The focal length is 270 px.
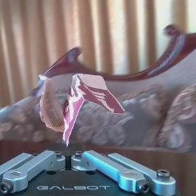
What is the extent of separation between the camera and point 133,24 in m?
2.064

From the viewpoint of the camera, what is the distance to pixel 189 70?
1489 mm

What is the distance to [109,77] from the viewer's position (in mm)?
1649

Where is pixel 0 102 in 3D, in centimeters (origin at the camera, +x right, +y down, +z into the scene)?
(-95.5, 4.5, 251.2)

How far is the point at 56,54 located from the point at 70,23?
291 millimetres

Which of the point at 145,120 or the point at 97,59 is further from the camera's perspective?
the point at 97,59

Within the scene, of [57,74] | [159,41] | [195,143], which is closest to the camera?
[195,143]

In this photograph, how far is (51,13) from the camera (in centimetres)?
219.4

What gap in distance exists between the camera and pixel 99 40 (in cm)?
216.4

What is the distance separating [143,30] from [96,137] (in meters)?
1.028

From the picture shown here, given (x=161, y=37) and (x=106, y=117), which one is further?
(x=161, y=37)

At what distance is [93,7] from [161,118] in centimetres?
112.8

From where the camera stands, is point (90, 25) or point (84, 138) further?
point (90, 25)

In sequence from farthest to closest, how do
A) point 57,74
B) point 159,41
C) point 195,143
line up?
point 159,41
point 57,74
point 195,143

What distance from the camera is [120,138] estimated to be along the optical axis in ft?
4.532

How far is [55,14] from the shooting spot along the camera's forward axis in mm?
2193

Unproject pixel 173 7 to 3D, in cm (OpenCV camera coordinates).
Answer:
(52.2, -64.4, 196.4)

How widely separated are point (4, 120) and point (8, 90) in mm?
1208

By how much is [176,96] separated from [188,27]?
75.8 cm

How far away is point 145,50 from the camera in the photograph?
2096mm

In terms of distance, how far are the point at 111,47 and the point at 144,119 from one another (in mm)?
947

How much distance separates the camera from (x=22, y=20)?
226.6 cm

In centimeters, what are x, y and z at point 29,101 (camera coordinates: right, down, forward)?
(-43.9, 2.0, 166.0)
